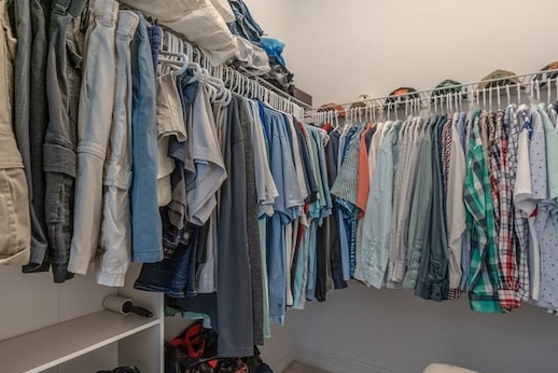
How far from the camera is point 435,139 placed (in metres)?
1.27

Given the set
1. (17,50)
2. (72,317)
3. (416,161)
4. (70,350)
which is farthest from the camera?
(416,161)

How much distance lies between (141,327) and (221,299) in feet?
1.13

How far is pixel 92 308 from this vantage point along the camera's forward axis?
1111 mm

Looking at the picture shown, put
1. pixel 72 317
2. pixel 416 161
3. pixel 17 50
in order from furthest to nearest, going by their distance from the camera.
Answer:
pixel 416 161 → pixel 72 317 → pixel 17 50

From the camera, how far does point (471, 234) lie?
3.80ft

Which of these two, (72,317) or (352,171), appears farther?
(352,171)

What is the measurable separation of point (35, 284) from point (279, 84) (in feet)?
4.44

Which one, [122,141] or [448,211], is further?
[448,211]

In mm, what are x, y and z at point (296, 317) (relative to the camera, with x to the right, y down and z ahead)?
(136, 991, 2197)

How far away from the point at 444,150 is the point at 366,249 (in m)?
0.54

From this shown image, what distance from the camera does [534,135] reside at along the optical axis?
3.63ft

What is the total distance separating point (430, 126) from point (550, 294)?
77 centimetres

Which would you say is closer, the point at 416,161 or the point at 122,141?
the point at 122,141

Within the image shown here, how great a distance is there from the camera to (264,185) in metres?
0.98

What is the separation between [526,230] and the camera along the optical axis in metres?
1.11

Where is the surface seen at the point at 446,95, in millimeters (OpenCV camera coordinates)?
(845, -457, 1483)

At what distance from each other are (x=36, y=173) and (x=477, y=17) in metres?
2.14

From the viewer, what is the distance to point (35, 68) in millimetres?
591

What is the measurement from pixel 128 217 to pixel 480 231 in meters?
1.21

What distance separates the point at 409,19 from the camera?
6.10ft

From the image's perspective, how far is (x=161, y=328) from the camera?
3.43 feet

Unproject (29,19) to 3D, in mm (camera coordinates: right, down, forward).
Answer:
(-498, -332, 598)
